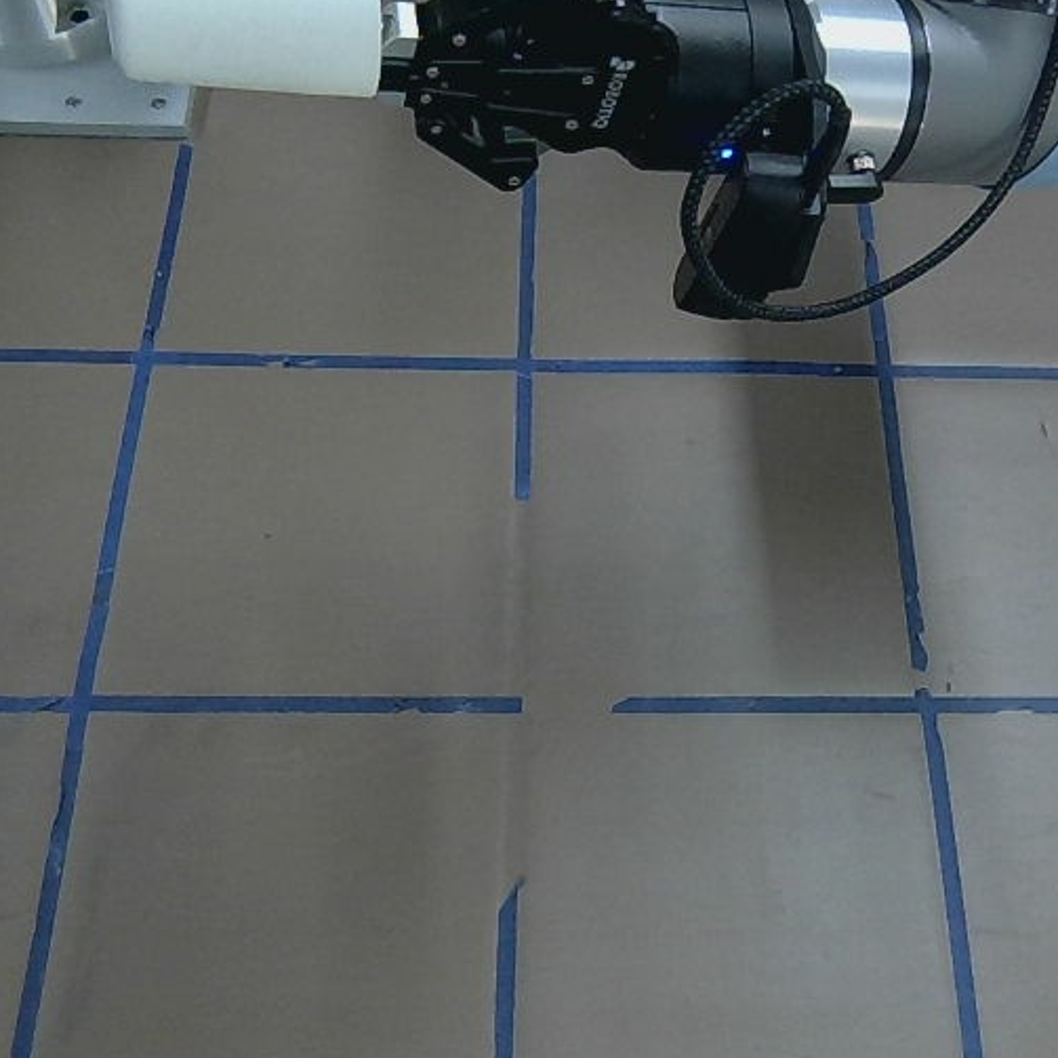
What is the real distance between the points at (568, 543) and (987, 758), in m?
0.279
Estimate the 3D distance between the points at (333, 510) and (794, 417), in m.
0.300
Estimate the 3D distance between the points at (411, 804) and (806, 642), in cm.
25.0
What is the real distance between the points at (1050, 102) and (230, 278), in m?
0.597
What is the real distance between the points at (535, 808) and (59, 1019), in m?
0.267
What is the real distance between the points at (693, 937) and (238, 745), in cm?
27.7
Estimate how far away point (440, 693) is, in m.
0.854
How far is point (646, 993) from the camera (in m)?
0.775
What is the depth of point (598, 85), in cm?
54.7
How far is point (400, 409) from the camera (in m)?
0.948
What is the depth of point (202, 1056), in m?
0.748
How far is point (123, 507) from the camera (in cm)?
90.5
